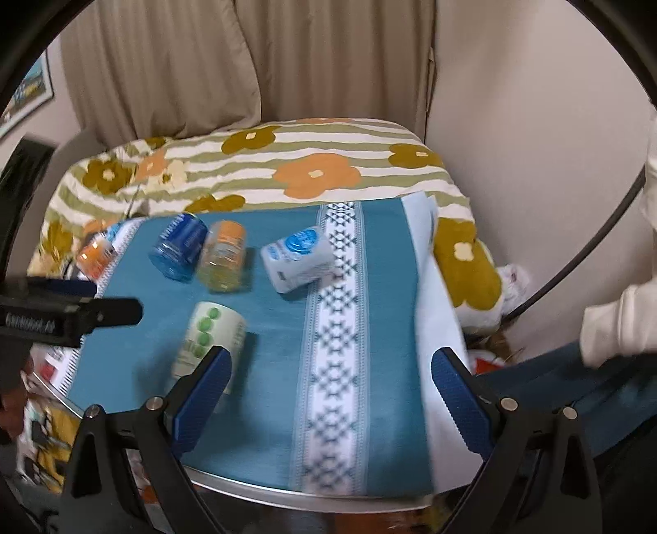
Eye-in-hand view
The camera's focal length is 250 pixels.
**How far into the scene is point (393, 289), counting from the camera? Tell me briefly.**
The range from the camera to point (393, 289) is 0.309 m.

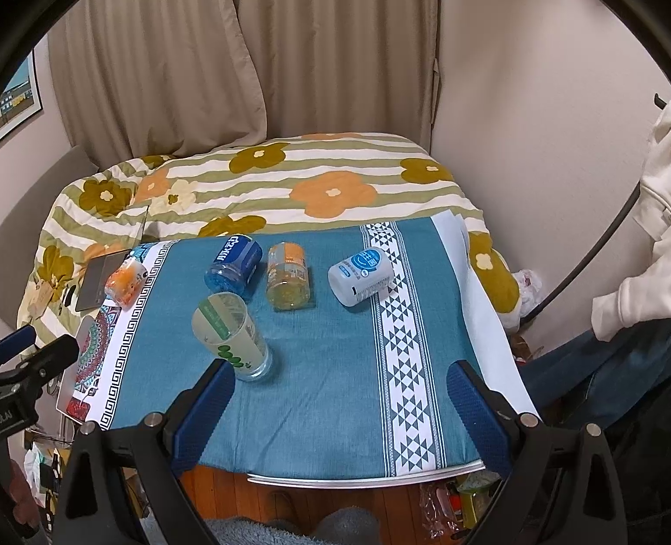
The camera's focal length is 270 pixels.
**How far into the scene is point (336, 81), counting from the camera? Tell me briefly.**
The range from the camera to point (336, 81) is 1.127 m.

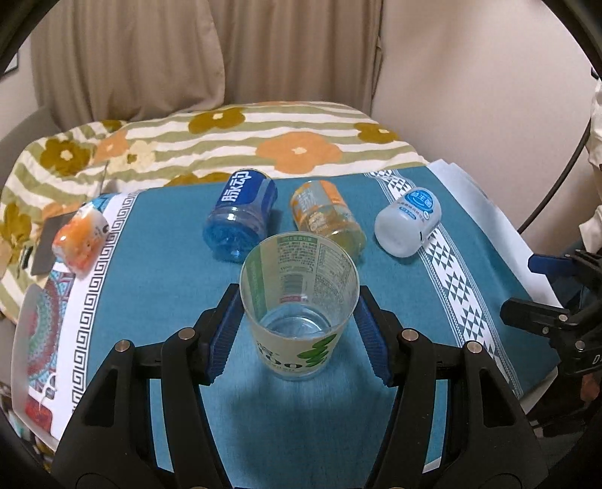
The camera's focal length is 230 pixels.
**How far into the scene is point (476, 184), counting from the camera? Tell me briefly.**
The range from the camera to point (476, 184) is 0.300 m.

